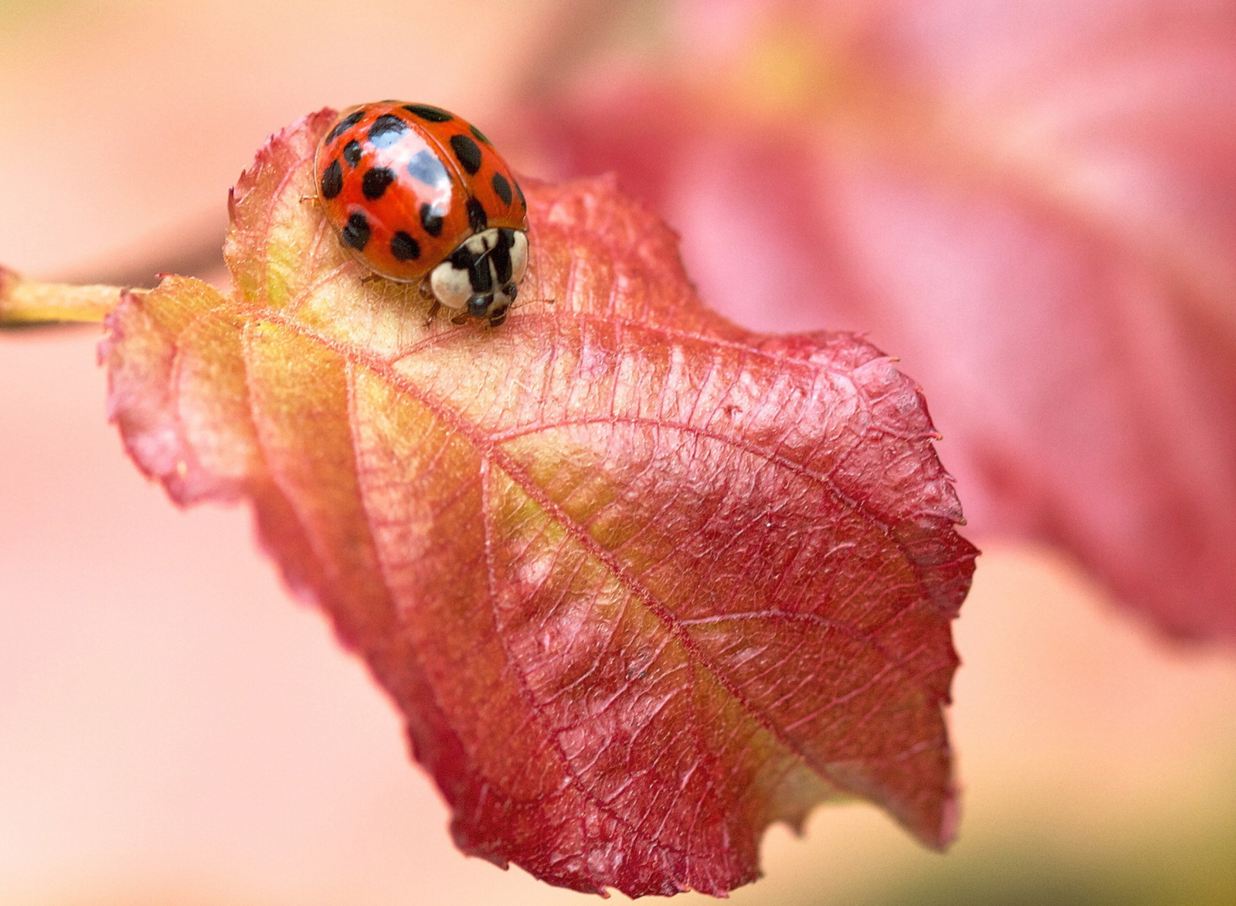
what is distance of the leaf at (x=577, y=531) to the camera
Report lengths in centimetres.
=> 4.4 centimetres, roughly.
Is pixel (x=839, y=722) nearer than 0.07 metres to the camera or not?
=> yes
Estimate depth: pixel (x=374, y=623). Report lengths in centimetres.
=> I'd say 4.0 centimetres.
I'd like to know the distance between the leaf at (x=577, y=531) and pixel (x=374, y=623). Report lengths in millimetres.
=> 6 millimetres
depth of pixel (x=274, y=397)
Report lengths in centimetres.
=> I'd say 4.3 centimetres.
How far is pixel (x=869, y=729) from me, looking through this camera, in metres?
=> Its depth is about 0.047 metres.
